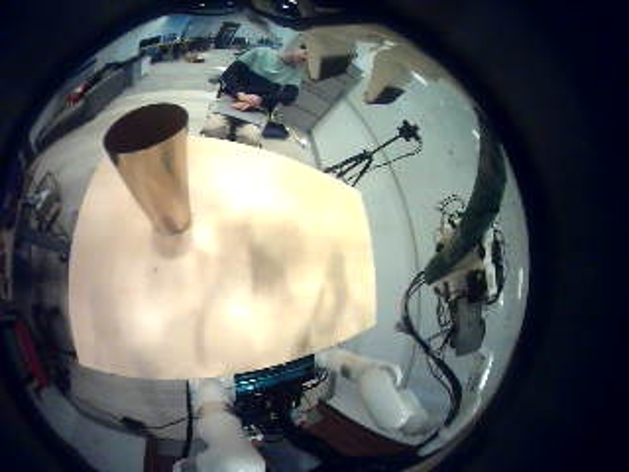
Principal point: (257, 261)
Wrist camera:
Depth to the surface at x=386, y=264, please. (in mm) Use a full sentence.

The range from the camera to the surface at x=386, y=264 is 952 mm.

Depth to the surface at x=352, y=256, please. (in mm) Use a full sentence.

The range from the camera to the surface at x=352, y=256 is 603 mm.

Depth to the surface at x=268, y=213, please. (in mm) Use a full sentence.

The range from the camera to the surface at x=268, y=213 is 463 mm.

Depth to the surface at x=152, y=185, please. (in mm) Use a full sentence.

The range from the camera to the surface at x=152, y=185 is 160 mm.

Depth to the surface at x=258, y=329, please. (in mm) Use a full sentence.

The range from the camera to the surface at x=258, y=329 is 395 mm.

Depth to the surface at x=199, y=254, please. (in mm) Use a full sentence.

The range from the camera to the surface at x=199, y=254 is 366 mm.

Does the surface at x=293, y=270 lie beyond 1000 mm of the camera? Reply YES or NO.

NO

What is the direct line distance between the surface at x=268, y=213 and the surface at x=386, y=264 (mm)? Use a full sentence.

The direct distance between the surface at x=268, y=213 and the surface at x=386, y=264 works out to 1125 mm.

